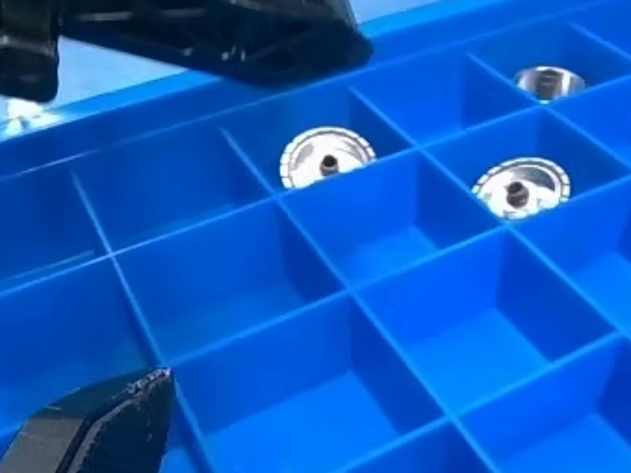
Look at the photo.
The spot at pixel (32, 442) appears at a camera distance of 7.5 cm.
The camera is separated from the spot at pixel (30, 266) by 26.2 cm.
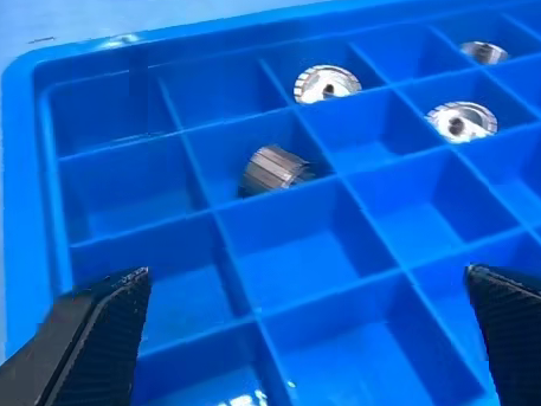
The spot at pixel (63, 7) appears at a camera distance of 36.8 cm.
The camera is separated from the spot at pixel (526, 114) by 24.0 cm.
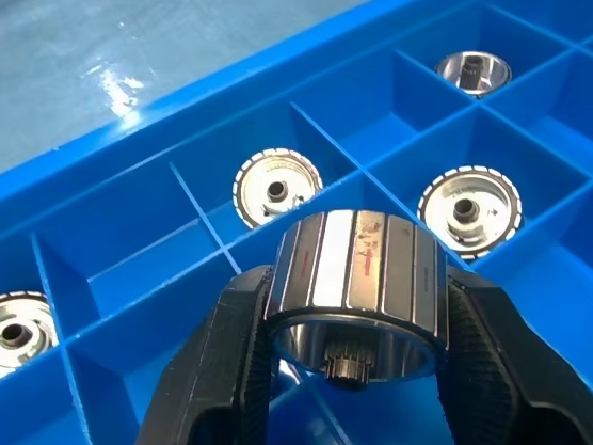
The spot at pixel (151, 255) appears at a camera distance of 18.1 cm.
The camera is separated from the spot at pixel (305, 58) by 17.1 cm.
